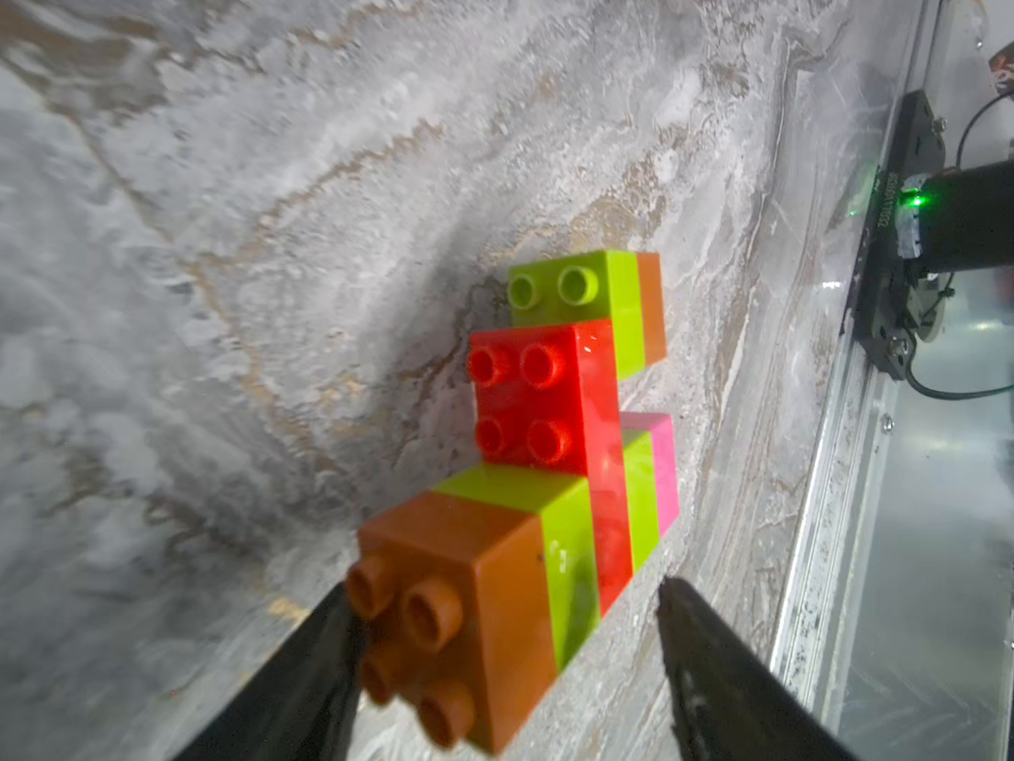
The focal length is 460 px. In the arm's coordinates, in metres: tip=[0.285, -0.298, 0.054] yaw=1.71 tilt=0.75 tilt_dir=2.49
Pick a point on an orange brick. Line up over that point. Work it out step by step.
Orange brick: pixel (472, 585)
Where the gripper would land: (515, 607)
Offset right in the picture ~ -0.019 m
Offset up in the picture ~ 0.015 m
Picture right, in the arm's axes = (cos(yaw), sin(yaw)) = (cos(1.71), sin(1.71)) = (-0.139, 0.990)
Picture up, in the arm's axes = (-sin(yaw), cos(yaw)) = (-0.990, -0.139)
Move = offset right * picture right + offset up * picture up = -0.019 * (-0.139, 0.990) + 0.015 * (-0.990, -0.139) = (-0.012, -0.021) m
Target = tip + move = (0.285, -0.298) + (-0.012, -0.021) = (0.273, -0.319) m
Length of the move = sqrt((-0.012)**2 + (-0.021)**2) = 0.024 m
Lined up to begin with (within 0.02 m)? 0.024 >= 0.02, so no
